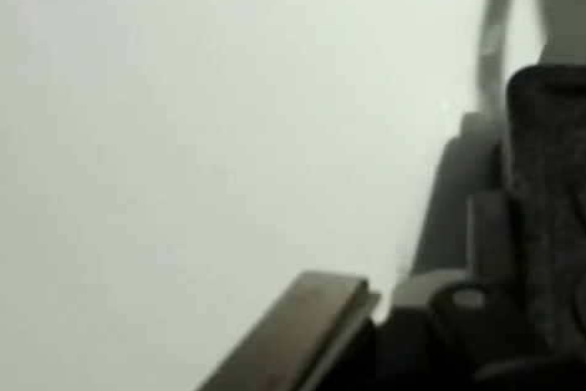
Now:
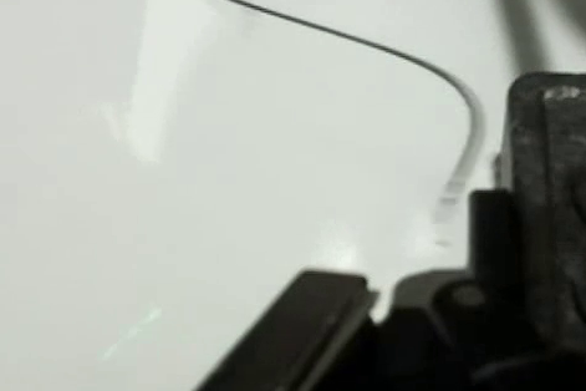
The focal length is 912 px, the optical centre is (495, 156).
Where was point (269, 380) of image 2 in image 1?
on the gripper
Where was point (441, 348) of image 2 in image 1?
on the gripper
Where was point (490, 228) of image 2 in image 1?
on the gripper
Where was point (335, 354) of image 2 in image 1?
on the gripper
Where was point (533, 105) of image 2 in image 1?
moved
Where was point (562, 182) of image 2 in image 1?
moved
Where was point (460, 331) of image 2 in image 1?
on the gripper
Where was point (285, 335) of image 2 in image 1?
on the gripper
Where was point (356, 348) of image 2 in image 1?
on the gripper
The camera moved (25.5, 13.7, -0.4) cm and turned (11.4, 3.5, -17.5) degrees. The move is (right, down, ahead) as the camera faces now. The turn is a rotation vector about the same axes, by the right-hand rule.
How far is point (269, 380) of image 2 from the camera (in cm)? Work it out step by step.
In image 1: it moves with the camera, so can't triangulate
Depth ≈ 10.3 cm
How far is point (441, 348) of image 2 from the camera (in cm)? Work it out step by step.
In image 1: it moves with the camera, so can't triangulate
Depth ≈ 11.7 cm
